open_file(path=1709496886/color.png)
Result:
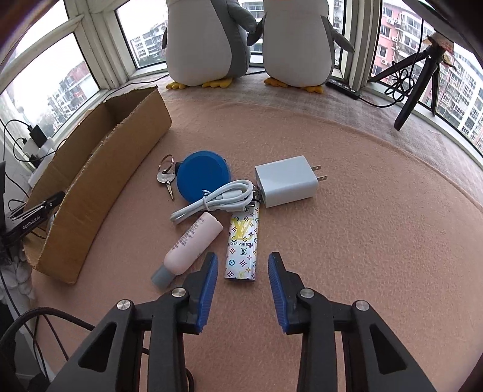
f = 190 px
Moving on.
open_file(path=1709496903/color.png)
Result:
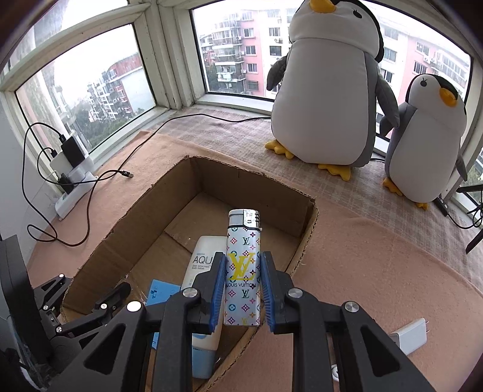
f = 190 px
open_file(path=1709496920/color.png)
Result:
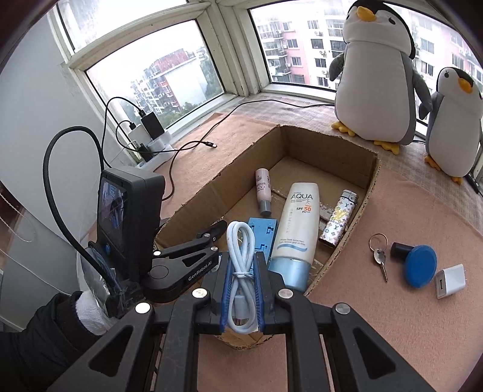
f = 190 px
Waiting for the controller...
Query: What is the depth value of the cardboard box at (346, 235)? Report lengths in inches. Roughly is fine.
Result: 6 inches
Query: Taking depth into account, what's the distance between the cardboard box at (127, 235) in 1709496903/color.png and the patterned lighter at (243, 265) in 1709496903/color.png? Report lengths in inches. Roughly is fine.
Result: 6 inches
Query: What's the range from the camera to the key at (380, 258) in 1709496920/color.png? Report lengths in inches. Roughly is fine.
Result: 7 inches
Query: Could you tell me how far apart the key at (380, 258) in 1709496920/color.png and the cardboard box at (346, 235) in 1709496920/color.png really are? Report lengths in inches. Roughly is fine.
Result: 3 inches
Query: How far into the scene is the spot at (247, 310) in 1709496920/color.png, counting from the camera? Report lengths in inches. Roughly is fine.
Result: 4 inches
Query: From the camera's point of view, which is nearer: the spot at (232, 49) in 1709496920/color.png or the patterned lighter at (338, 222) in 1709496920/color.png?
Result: The patterned lighter at (338, 222) in 1709496920/color.png
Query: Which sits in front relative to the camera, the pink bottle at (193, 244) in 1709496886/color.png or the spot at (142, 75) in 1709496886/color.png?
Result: The pink bottle at (193, 244) in 1709496886/color.png
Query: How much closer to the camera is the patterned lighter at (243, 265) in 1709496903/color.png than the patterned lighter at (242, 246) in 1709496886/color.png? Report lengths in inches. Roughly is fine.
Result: 1 inch
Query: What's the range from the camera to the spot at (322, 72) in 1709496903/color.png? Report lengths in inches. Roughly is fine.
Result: 7 inches
